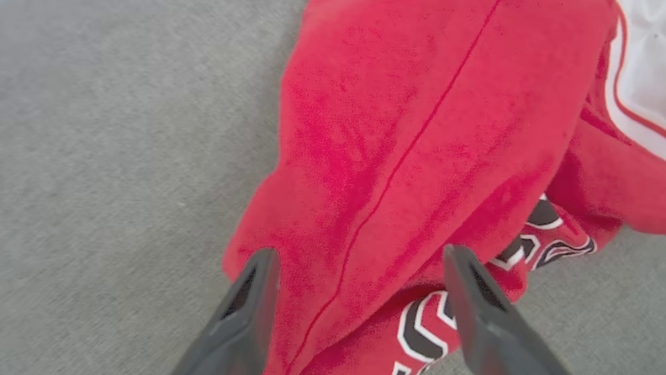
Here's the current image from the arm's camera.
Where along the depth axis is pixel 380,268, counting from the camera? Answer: around 15.2 cm
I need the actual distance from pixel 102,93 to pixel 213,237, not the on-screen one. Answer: around 11.4 cm
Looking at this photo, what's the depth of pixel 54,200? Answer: around 24.3 cm
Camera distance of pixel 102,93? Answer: around 25.7 cm
